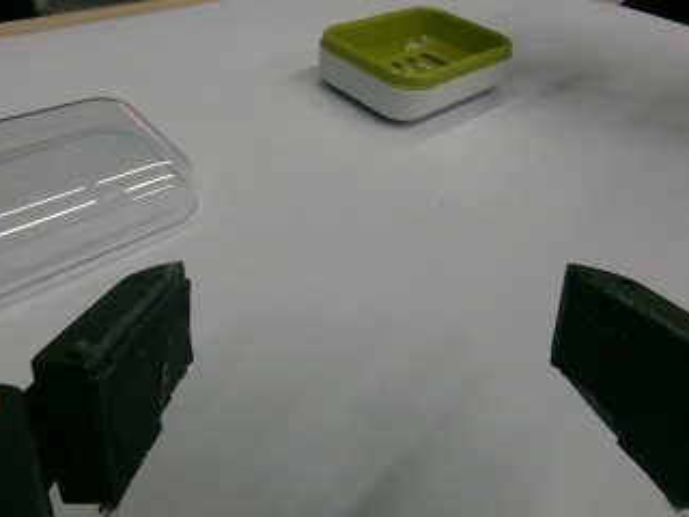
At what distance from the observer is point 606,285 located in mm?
84

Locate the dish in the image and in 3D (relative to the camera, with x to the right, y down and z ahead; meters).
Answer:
(416, 59), at (0.058, -0.161, 0.379)

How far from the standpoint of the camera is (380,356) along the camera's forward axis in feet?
0.628

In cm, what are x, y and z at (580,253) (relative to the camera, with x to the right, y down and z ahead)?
(12.5, -0.3, 25.1)

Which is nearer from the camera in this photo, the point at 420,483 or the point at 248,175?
the point at 420,483

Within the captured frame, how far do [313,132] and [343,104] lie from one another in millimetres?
45

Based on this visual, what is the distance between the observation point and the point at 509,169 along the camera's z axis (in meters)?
0.299

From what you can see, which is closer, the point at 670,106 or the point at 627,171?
the point at 627,171

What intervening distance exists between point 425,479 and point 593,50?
1.550 ft

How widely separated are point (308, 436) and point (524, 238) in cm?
15.9

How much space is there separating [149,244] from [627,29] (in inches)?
22.51

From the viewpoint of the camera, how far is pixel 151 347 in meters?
0.076

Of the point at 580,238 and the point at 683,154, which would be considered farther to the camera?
the point at 683,154

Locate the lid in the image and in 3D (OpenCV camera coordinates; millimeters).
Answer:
[13,203], at (-159, -26, 219)

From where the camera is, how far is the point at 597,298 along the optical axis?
85 millimetres

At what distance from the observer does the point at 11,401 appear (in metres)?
0.061

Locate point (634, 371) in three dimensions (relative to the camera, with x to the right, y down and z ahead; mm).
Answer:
(48, 19, 78)

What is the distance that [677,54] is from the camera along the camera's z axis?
487 mm

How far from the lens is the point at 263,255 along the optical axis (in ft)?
0.729
